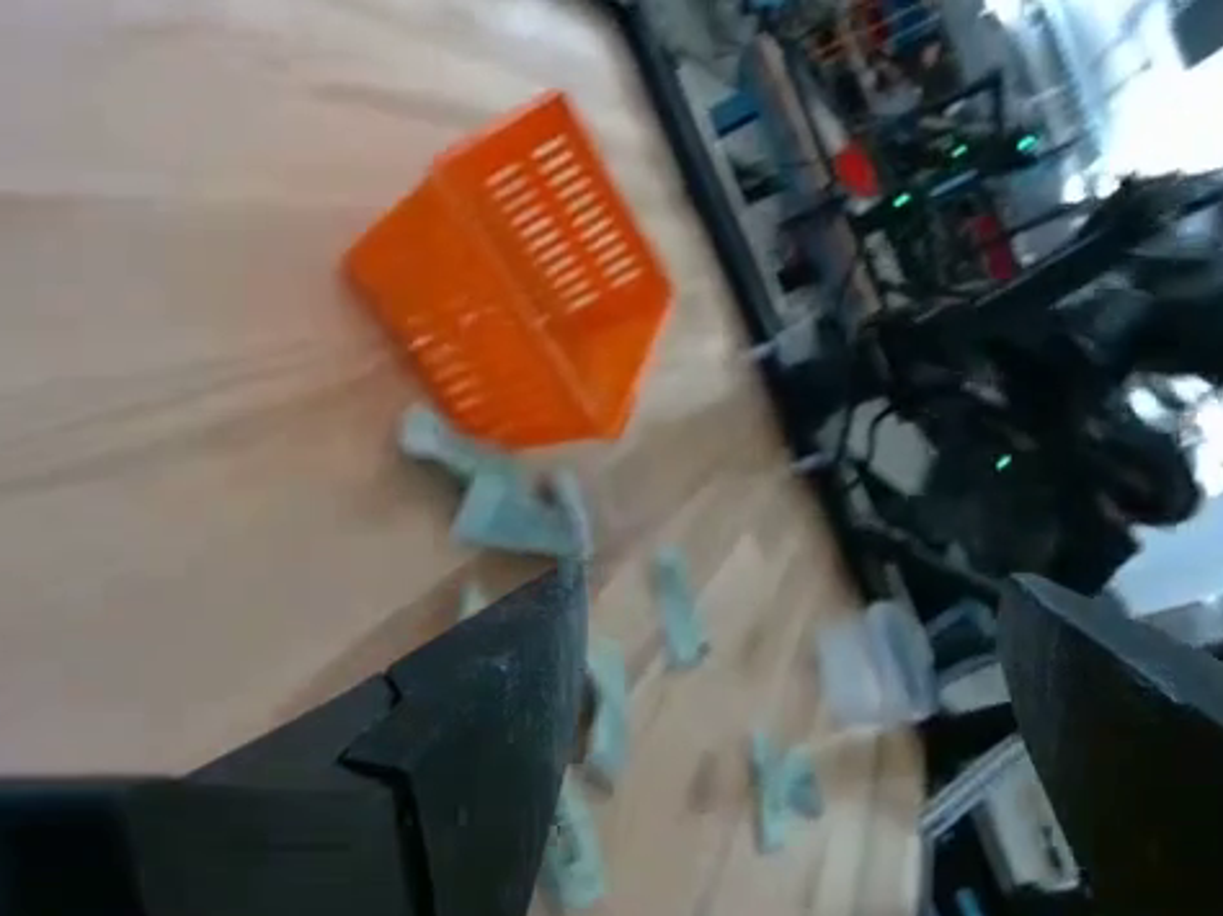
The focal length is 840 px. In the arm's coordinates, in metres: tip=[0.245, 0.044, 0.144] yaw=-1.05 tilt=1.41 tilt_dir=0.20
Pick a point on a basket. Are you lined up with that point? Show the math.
Basket: pixel (558, 256)
Going straight down, the gripper lands at: (65, 869)
Offset right in the picture ≈ 0.042 m
Offset up in the picture ≈ 0.308 m
Picture right, in the arm's axes = (cos(yaw), sin(yaw)) = (cos(-1.05), sin(-1.05)) = (0.498, -0.867)
Picture up, in the arm's axes = (-sin(yaw), cos(yaw)) = (0.867, 0.498)
Move = offset right × picture right + offset up × picture up = 0.042 × (0.498, -0.867) + 0.308 × (0.867, 0.498) = (0.288, 0.117) m
New position = tip + move = (0.245, 0.044) + (0.288, 0.117) = (0.533, 0.161) m
Distance to move = √(0.288² + 0.117²) = 0.311 m
Lined up (within 0.02 m)? 0.311 ≥ 0.02, so no
